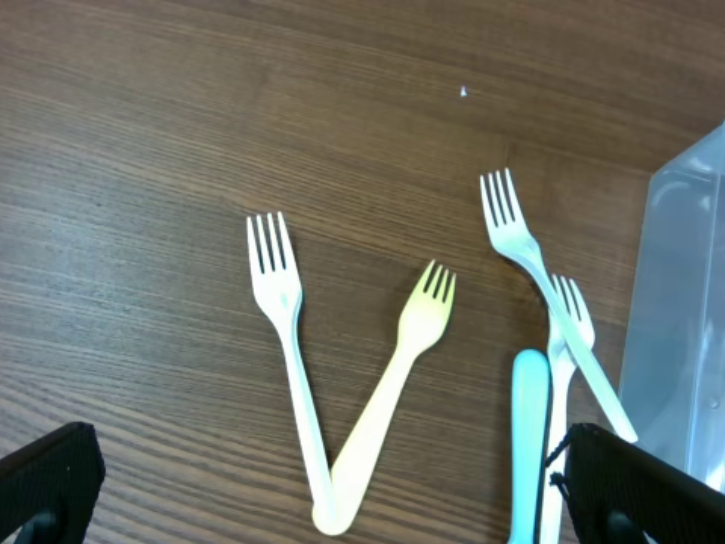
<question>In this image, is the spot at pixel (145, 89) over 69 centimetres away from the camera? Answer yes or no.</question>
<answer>No</answer>
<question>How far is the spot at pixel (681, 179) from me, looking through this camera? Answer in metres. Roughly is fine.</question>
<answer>0.31</answer>
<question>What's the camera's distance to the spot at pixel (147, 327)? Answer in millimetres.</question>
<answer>259</answer>
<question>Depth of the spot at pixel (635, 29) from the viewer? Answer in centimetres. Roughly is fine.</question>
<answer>37</answer>
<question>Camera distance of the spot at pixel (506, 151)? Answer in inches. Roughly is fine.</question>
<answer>13</answer>
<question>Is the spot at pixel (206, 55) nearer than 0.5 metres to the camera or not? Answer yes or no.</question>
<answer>Yes</answer>
